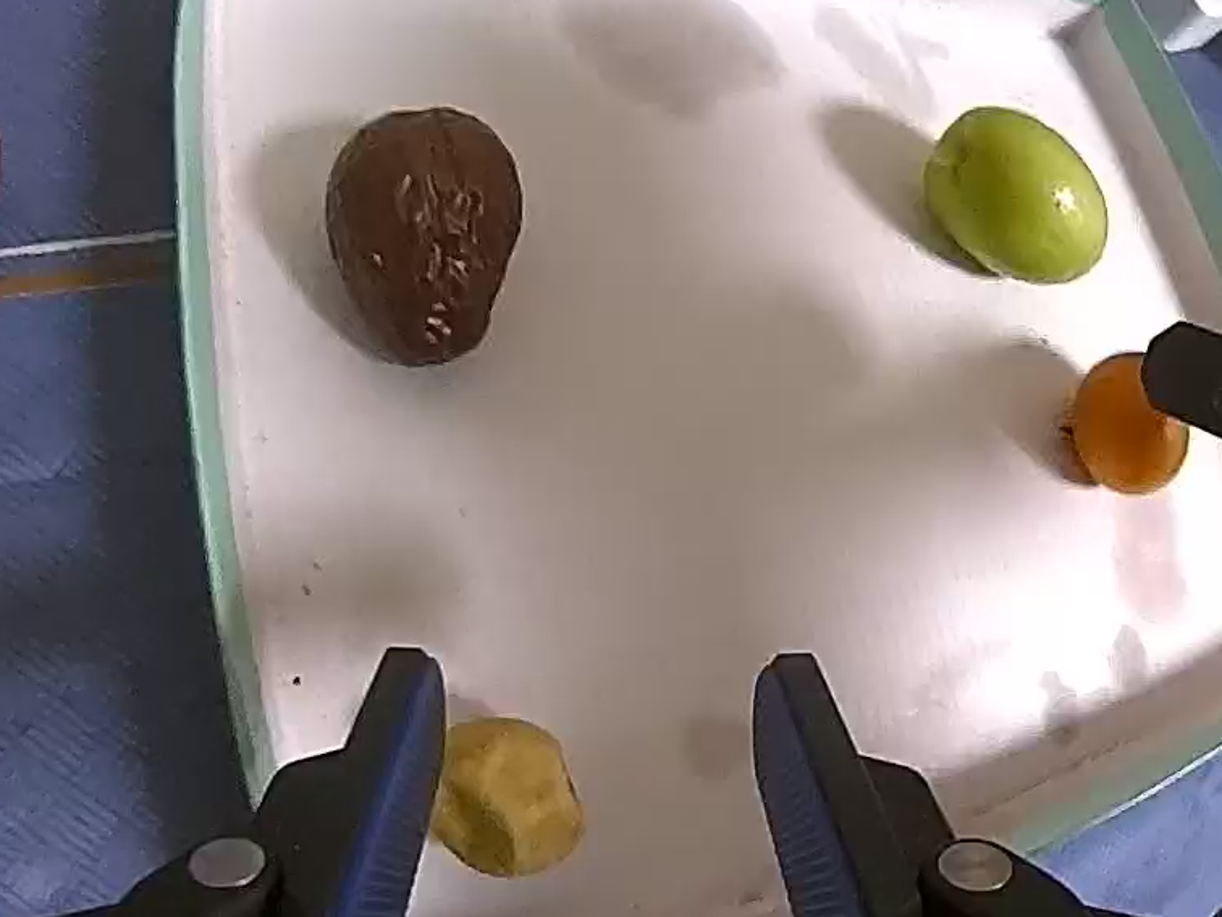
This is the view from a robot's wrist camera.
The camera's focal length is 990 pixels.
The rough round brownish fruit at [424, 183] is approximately 3.1 centimetres in width.
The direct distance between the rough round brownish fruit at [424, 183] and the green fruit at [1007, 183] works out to 13.3 centimetres.
